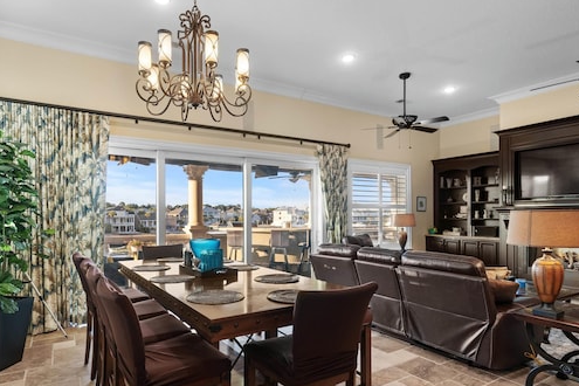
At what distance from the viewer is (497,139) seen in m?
7.55

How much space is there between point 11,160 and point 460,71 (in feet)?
18.5

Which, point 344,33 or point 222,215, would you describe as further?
point 222,215

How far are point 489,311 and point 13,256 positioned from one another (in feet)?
12.9

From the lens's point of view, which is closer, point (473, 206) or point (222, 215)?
point (222, 215)

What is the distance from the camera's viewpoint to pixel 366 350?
248 centimetres

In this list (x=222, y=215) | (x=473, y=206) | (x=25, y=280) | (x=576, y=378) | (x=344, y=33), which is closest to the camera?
(x=576, y=378)

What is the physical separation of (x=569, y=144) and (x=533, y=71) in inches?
50.5

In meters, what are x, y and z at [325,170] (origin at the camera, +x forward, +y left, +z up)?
(6.36, -0.59, 0.37)

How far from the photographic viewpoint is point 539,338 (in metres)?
2.93

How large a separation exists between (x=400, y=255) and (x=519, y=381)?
1.27 meters

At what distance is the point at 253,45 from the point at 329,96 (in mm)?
2269

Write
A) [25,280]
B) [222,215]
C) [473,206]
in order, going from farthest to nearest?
1. [473,206]
2. [222,215]
3. [25,280]

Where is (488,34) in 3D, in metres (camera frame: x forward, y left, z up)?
(4.51, -2.22, 1.77)

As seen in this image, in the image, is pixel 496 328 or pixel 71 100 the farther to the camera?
pixel 71 100

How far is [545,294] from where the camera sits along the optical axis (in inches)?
110

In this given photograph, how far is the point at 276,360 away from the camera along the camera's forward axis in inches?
71.8

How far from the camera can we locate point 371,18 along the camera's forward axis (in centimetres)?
402

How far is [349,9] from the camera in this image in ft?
12.6

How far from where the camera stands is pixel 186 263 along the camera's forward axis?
2.97 metres

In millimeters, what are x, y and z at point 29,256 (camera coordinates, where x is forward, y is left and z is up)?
(3639, 2733, -670)

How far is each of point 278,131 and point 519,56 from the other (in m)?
3.29

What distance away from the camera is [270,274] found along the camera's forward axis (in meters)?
2.85
